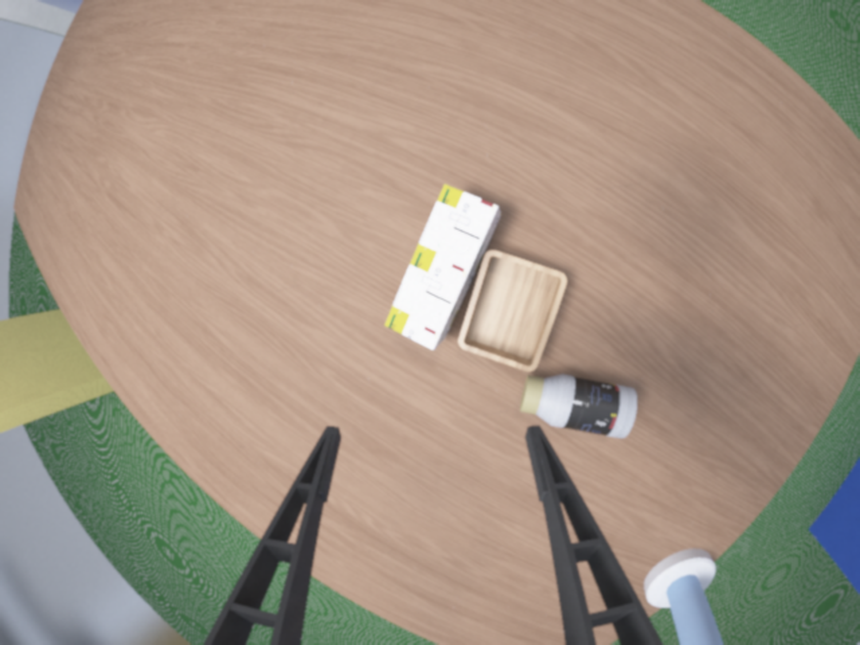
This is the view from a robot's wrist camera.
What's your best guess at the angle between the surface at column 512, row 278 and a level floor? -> 0°.
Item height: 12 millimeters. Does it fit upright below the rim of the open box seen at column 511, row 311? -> Yes.
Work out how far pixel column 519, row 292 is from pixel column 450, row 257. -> 69 millimeters.
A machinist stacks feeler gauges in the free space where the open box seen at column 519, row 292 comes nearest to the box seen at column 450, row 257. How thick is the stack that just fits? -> 4 millimeters.
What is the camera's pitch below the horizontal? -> 73°.
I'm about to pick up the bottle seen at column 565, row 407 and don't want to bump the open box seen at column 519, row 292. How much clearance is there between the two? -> 5 millimeters.
